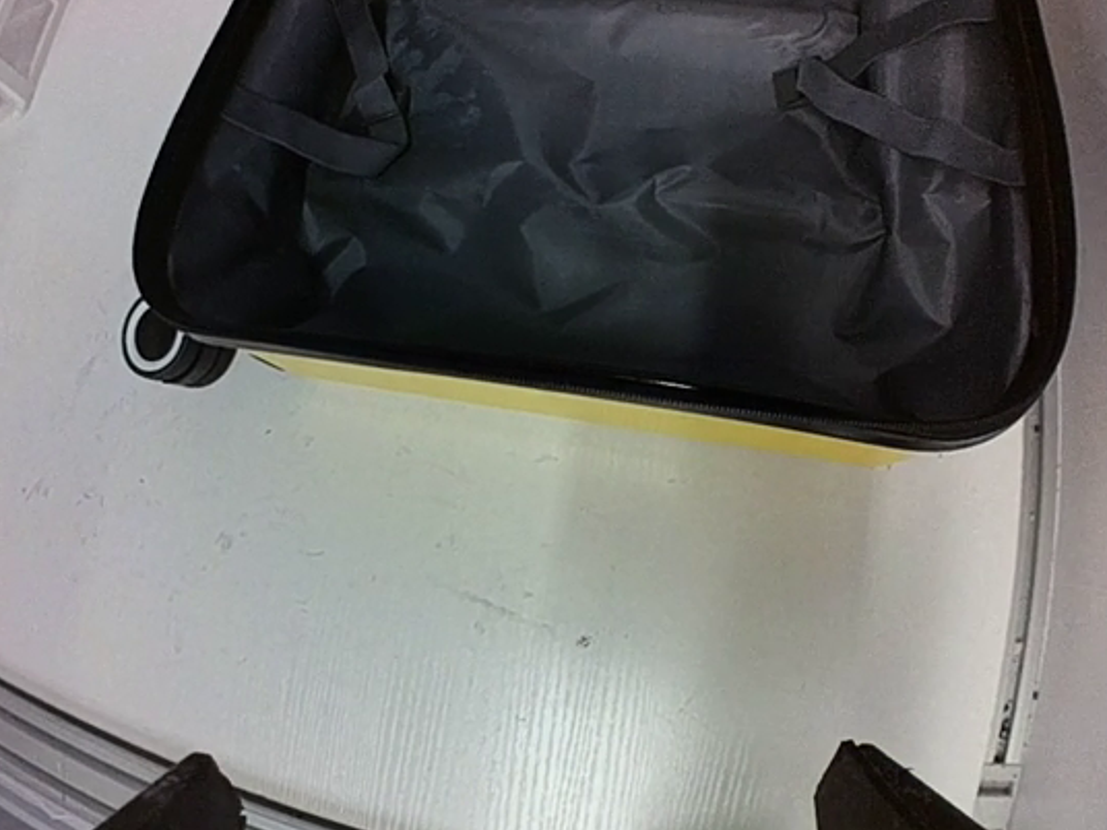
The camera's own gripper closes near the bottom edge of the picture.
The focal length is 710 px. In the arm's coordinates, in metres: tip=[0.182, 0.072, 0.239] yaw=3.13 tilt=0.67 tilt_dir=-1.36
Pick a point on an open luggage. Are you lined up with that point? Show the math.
Open luggage: pixel (606, 176)
Going straight down, the gripper lands at: (618, 645)
Error right in the image: about 0.004 m
Error up in the image: about 0.238 m
Image right, in the arm's axes = (cos(yaw), sin(yaw)) = (cos(3.13), sin(3.13)) = (-1.000, 0.012)
Image up, in the arm's axes = (-sin(yaw), cos(yaw)) = (-0.012, -1.000)
Move = error right * image right + error up * image up = 0.004 * (-1.000, 0.012) + 0.238 * (-0.012, -1.000) = (-0.007, -0.238) m
Target = tip + move = (0.182, 0.072) + (-0.007, -0.238) = (0.175, -0.166) m
Length of the move = sqrt((-0.007)^2 + (-0.238)^2) = 0.238 m
Lined up (within 0.02 m)? 0.238 >= 0.02, so no
